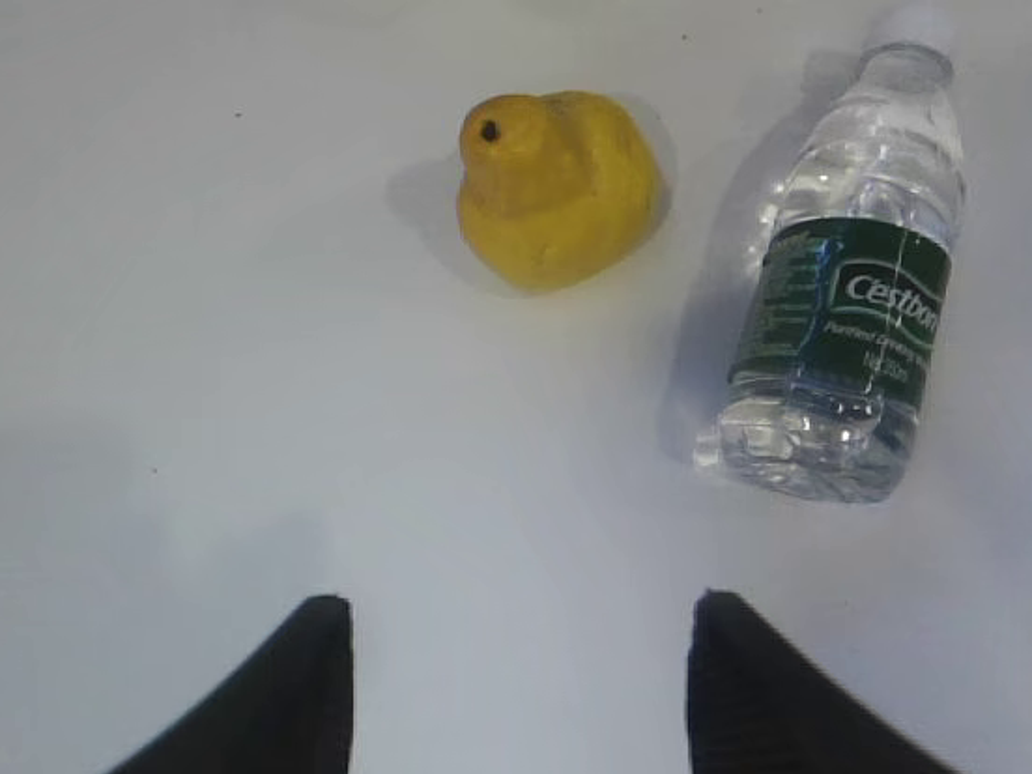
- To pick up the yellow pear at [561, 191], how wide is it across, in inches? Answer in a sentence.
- The estimated width of the yellow pear at [561, 191] is 2.9 inches.
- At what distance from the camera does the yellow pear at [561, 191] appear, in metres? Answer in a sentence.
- From the lens, the yellow pear at [561, 191] is about 0.312 metres away.
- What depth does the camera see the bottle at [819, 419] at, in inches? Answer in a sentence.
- The estimated depth of the bottle at [819, 419] from the camera is 11.4 inches.
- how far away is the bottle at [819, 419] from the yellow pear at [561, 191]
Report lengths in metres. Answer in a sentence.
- Measured in 3D, the distance from the yellow pear at [561, 191] to the bottle at [819, 419] is 0.113 metres.
